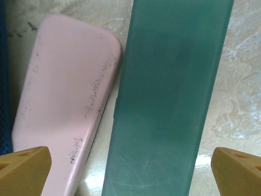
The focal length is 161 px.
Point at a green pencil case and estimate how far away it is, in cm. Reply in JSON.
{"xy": [167, 93], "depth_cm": 11.9}
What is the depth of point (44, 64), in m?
0.126
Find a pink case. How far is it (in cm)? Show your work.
Position in the image: (65, 98)
Endpoints: (20, 96), (100, 120)
Apparent size = √((100 − 20)² + (120 − 96)²) = 84 px
True size ≈ 7.0 cm
Depth = focal length × true size / apparent size = 161 × 7.0 / 84 = 13.4 cm
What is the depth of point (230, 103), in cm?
13.7
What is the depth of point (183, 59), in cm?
11.6
